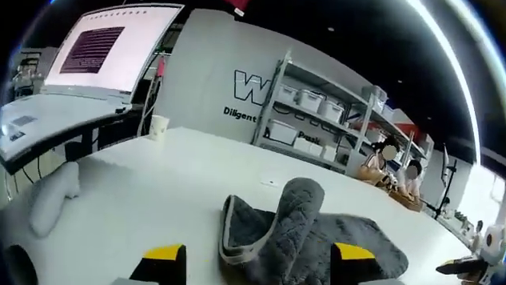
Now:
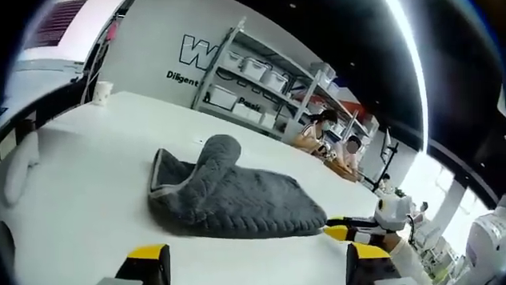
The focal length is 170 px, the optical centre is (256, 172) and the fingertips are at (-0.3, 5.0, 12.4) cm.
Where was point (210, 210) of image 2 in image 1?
[300, 276]
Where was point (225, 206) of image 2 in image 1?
[314, 267]
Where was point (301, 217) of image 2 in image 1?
[386, 267]
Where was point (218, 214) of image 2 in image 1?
[308, 278]
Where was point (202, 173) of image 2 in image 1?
[289, 229]
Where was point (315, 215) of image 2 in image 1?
[398, 263]
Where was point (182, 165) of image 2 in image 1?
[257, 214]
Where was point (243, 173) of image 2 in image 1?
[325, 220]
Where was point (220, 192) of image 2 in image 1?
[307, 249]
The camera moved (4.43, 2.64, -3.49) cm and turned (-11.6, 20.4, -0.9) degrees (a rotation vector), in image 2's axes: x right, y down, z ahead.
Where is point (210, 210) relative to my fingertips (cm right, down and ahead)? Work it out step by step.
Match in image 1: (300, 276)
Lens distortion: too large to triangulate
Estimated depth ~ 20.4 cm
Right of the camera ~ -5.8 cm
Down from the camera ~ 4.7 cm
From the fingertips = (right, down, depth) - fingertips = (-5.8, 4.7, 20.4) - (-0.3, 5.0, 12.4) = (-5.5, -0.3, 8.0) cm
Between the fingers? no
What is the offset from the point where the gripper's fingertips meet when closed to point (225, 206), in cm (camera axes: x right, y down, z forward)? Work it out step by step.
Match in image 1: (314, 267)
Lens distortion: too large to triangulate
Estimated depth ~ 22.8 cm
Right of the camera ~ -4.4 cm
Down from the camera ~ 4.6 cm
From the fingertips = (right, down, depth) - fingertips = (-4.4, 4.6, 22.8) - (-0.3, 5.0, 12.4) = (-4.1, -0.4, 10.4) cm
Between the fingers? no
